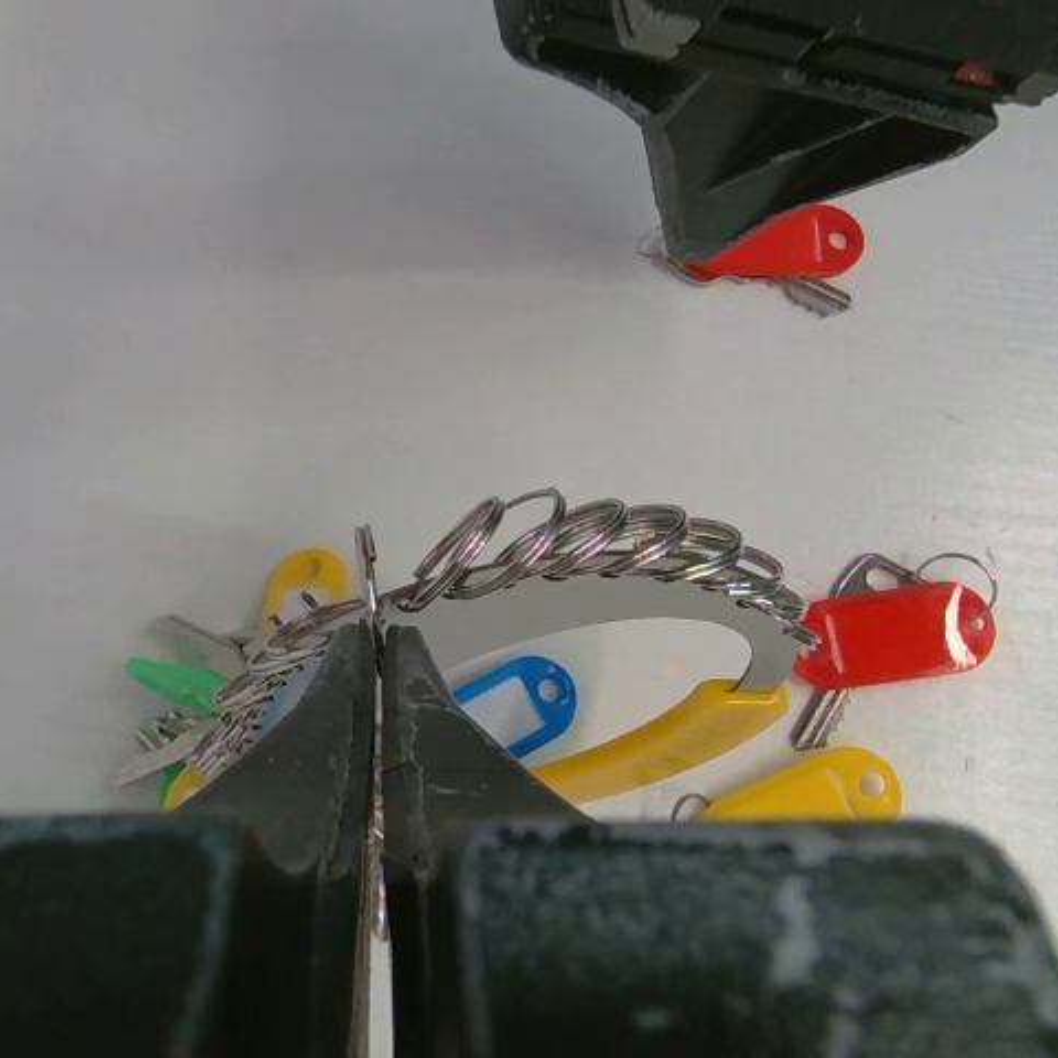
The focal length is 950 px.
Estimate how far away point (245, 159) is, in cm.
29.5
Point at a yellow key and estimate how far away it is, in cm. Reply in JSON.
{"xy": [843, 783], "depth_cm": 22.1}
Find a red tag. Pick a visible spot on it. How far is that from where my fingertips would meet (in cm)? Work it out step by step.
Where the fingertips would meet: at (379, 648), depth: about 14.9 cm
Red tag: at (902, 633), depth: about 22.8 cm
Ahead = object depth - fingertip depth = 22.8 - 14.9 = 7.9 cm
Right of the fingertips: about 12.5 cm
Down from the fingertips: about 0.6 cm
Distance = sqrt(ahead^2 + right^2 + down^2) = sqrt(7.9^2 + 12.5^2 + 0.6^2) = 14.8 cm
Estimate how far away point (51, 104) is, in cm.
31.2
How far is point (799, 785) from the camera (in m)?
0.223
